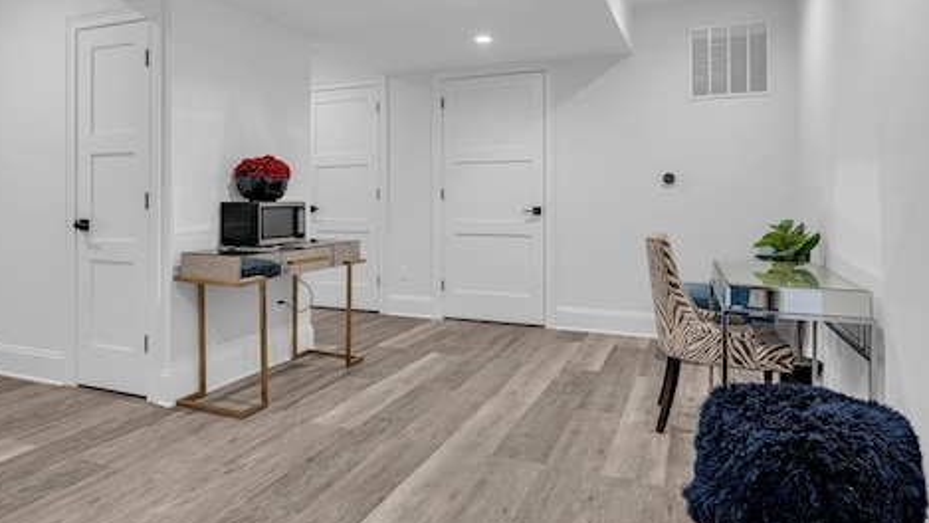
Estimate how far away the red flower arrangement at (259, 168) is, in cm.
380.7
